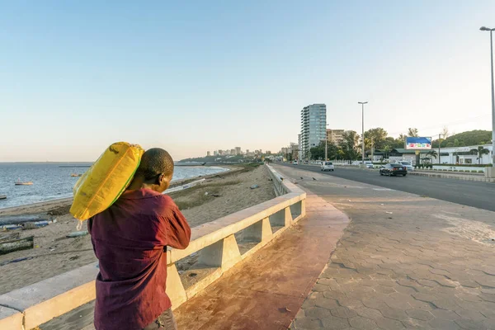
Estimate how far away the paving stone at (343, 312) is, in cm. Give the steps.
Edge pixels: (327, 310), (357, 313)
Physical span ≈ 29.9 cm
Span in the image = √((357 - 327)² + (313 - 310)²) = 30 px
Focal length ≈ 300 px
Depth = focal length · physical span / span in the image = 300 · 29.9 / 30 = 299.0 cm
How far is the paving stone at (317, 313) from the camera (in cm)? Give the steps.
Edge pixels: (304, 312), (328, 312)
Physical span ≈ 23.7 cm
Span in the image = 328 - 304 = 24 px
Depth = focal length · physical span / span in the image = 300 · 23.7 / 24 = 296.2 cm
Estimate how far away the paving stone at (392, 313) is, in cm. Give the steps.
Edge pixels: (380, 313), (407, 315)
Physical span ≈ 26.5 cm
Span in the image = √((407 - 380)² + (315 - 313)²) = 27 px
Depth = focal length · physical span / span in the image = 300 · 26.5 / 27 = 294.4 cm
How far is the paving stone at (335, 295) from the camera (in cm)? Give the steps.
Edge pixels: (322, 293), (346, 293)
Physical span ≈ 26.5 cm
Span in the image = 346 - 322 = 24 px
Depth = focal length · physical span / span in the image = 300 · 26.5 / 24 = 331.2 cm
